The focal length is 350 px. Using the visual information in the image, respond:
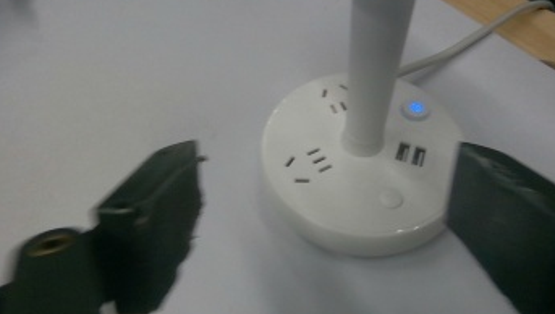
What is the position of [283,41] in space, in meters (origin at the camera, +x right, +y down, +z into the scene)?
(0.006, -0.100, 0.300)

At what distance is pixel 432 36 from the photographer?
28.9 cm

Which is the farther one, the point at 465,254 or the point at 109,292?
the point at 465,254

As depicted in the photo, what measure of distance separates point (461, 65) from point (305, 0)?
0.515 feet

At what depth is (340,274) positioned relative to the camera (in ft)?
0.605

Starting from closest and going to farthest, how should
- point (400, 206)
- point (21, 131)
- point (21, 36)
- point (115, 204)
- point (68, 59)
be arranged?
point (115, 204) < point (400, 206) < point (21, 131) < point (68, 59) < point (21, 36)

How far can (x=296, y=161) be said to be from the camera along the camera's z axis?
19.2 centimetres

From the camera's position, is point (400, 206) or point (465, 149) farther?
point (400, 206)

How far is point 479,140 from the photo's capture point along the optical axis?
8.92 inches

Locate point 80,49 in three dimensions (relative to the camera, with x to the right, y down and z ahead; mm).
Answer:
(-176, -97, 316)

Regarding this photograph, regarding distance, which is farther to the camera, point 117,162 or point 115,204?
point 117,162

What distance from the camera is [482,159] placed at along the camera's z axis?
81 millimetres

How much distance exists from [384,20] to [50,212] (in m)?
0.218

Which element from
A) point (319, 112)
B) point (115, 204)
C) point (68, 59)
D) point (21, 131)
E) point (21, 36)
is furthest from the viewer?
point (21, 36)

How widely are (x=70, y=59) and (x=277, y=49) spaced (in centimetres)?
18.2

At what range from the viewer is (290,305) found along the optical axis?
0.583 feet

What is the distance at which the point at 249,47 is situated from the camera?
29.7 cm

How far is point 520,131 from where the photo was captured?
0.747 feet

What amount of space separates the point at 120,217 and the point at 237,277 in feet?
0.441

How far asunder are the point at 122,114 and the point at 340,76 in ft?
0.534

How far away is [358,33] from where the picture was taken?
133 mm

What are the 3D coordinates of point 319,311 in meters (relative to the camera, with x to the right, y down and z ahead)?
(0.021, 0.076, 0.175)

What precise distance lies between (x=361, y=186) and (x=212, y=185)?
9.4cm
